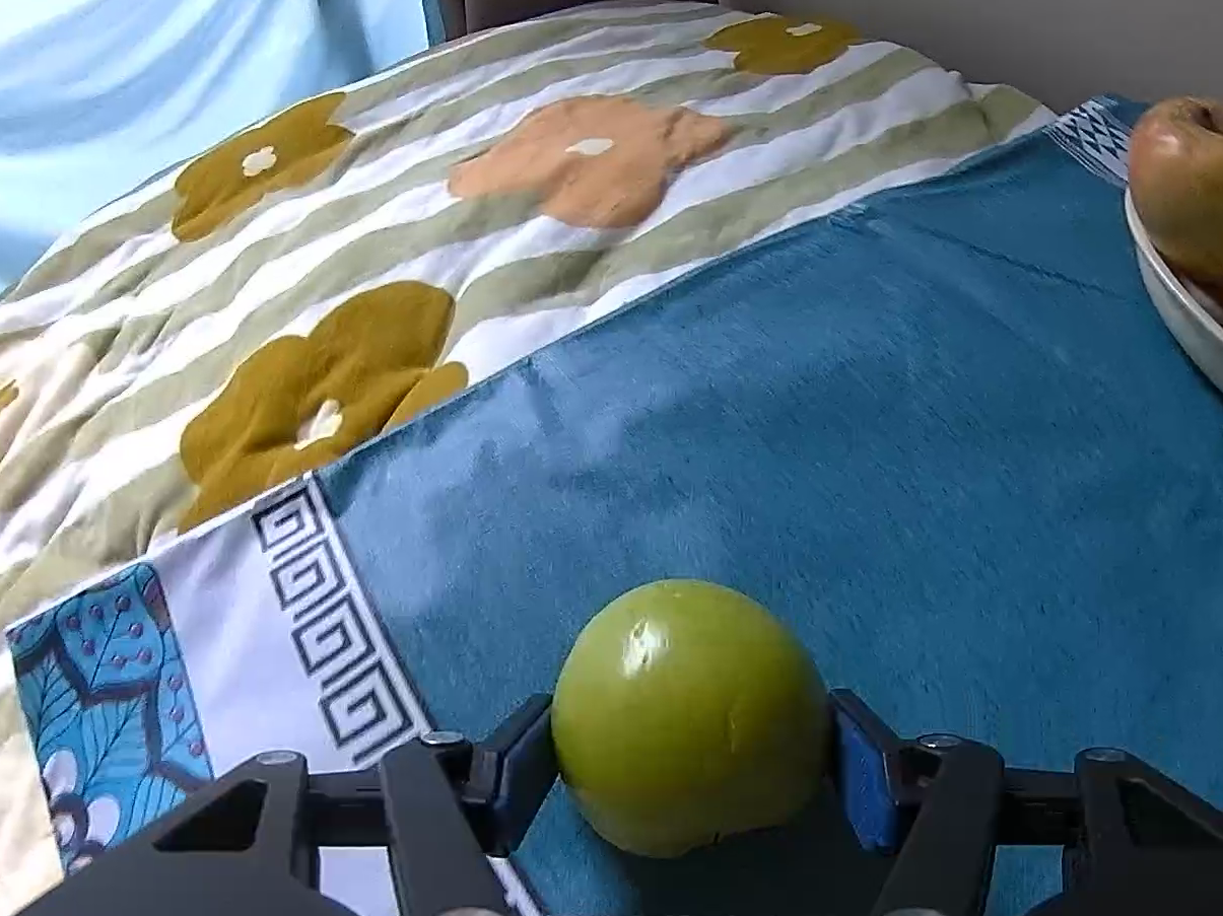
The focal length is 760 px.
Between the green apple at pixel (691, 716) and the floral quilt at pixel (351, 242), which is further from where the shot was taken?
floral quilt
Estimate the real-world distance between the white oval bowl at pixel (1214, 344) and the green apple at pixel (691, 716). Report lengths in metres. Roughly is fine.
0.22
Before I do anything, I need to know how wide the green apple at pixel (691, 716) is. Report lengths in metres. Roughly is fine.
0.05
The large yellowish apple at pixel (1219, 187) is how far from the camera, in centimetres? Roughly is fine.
18
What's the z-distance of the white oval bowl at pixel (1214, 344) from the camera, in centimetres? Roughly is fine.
21
